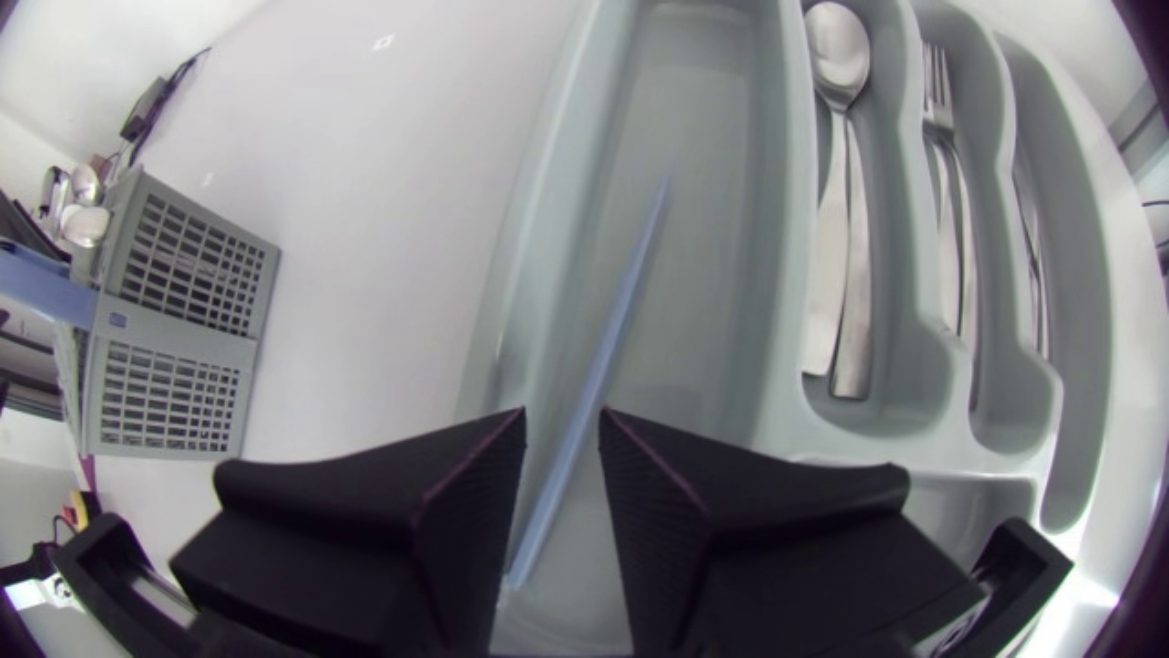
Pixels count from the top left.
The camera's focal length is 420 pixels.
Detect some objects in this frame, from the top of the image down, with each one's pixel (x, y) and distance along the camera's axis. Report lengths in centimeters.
silver spoon: [839, 44]; 14.2 cm
gray cutlery tray: [716, 97]; 17.4 cm

